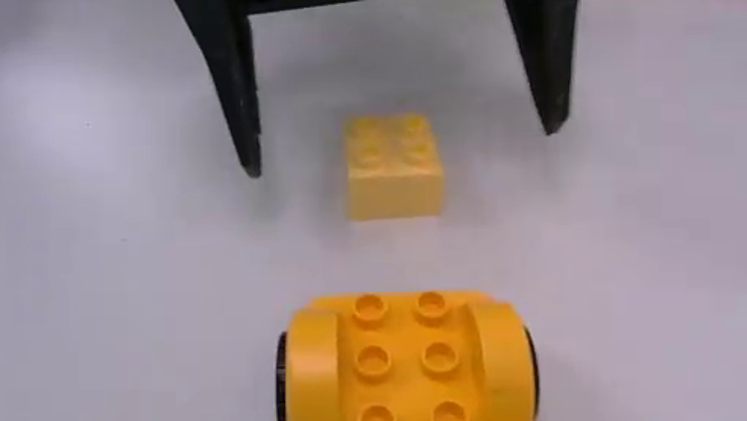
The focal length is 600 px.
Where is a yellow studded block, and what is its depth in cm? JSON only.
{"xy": [397, 181], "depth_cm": 19.7}
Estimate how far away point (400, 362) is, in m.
0.143
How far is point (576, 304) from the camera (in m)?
0.184
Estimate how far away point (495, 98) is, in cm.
26.5
